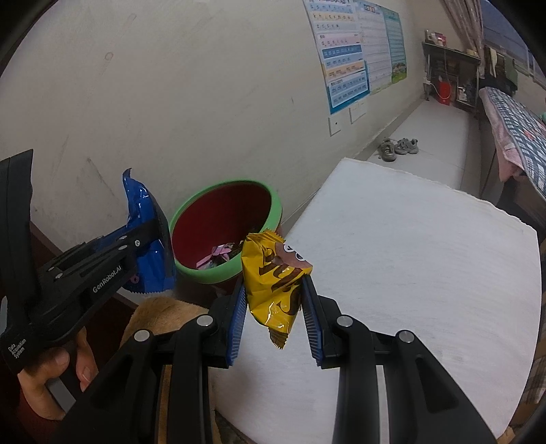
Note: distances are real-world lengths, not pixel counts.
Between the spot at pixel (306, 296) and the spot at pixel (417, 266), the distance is 253 mm.
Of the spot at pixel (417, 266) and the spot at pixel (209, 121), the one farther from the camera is the spot at pixel (209, 121).
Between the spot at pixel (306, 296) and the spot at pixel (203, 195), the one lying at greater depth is the spot at pixel (203, 195).
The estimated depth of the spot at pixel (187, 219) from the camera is 454 mm.
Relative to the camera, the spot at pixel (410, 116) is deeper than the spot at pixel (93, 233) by 968 mm.
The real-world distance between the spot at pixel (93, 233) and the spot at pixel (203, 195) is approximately 313 mm.
